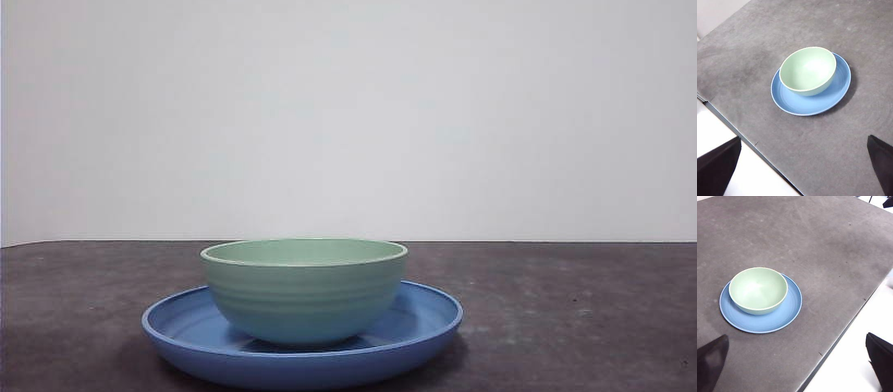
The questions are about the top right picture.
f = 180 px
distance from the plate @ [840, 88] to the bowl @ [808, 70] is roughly 99 mm
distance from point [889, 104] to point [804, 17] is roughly 425 mm
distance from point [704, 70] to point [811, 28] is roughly 380 mm
